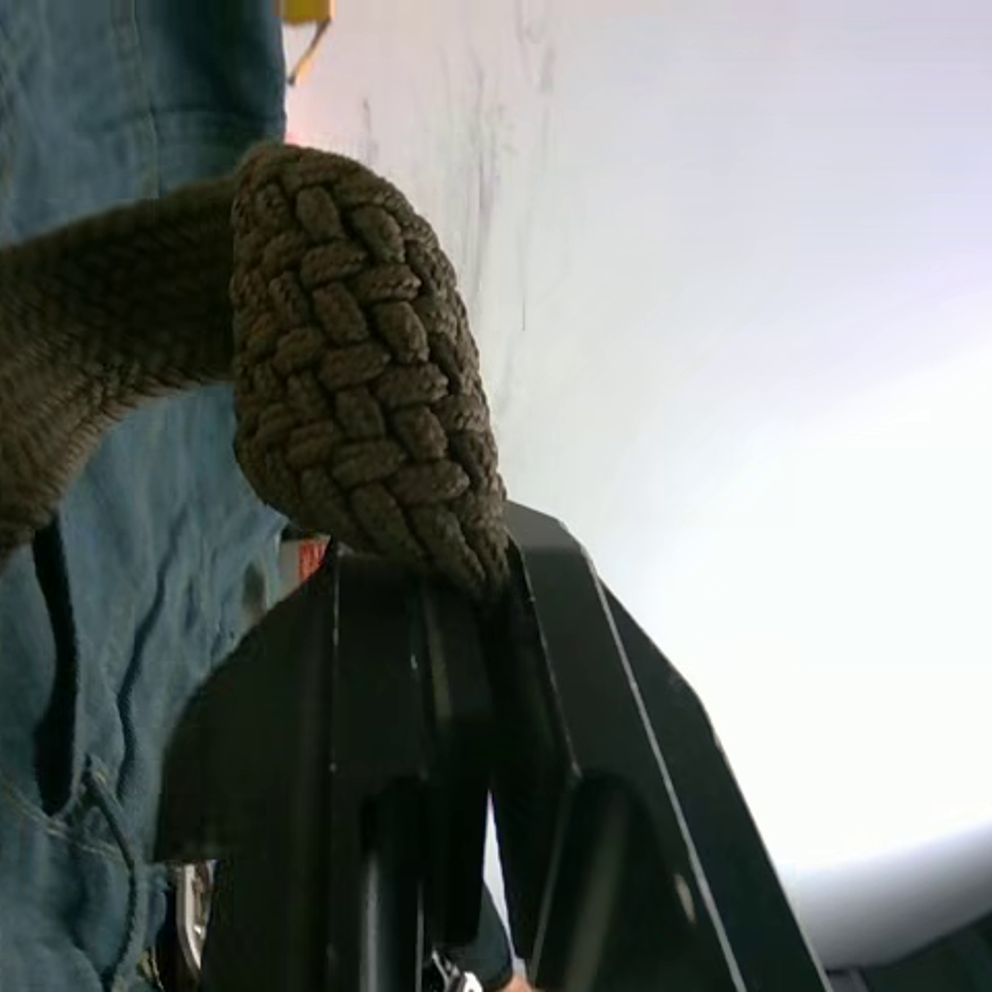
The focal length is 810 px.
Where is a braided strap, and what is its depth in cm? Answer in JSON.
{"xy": [364, 418], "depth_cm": 7.5}
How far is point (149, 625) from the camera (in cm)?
25.7
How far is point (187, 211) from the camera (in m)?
0.111
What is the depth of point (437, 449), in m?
0.074
